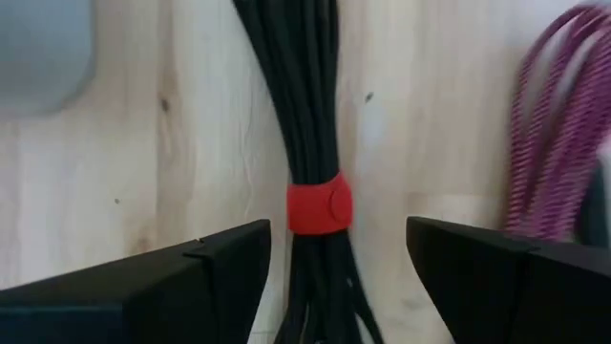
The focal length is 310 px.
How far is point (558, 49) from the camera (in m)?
0.118
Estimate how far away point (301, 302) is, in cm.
11.5
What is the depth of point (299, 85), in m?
0.104
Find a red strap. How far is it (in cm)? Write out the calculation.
Pixel: (320, 207)
Opposite edges: (287, 214), (351, 199)
Apparent size = √((351 - 287)² + (214 - 199)²) = 66 px
Physical size ≈ 2.3 cm
Distance = focal length · physical size / apparent size = 310 · 2.3 / 66 = 10.8 cm
